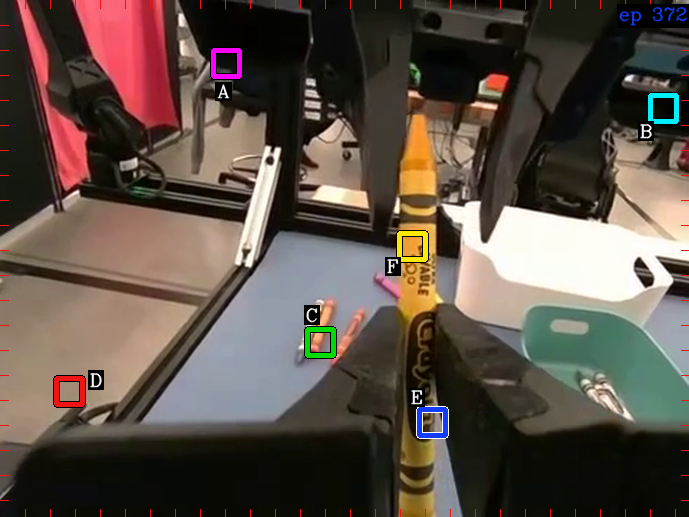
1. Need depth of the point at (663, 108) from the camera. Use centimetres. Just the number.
16.1
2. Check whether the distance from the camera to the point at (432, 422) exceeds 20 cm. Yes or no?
no
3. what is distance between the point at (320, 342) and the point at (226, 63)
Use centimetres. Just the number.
27.7
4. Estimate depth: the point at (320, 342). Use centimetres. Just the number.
40.9
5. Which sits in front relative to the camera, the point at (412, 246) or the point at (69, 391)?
point at (412, 246)
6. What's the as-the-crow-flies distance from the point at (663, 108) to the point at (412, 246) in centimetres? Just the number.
12.9
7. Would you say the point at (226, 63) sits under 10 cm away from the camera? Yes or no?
no
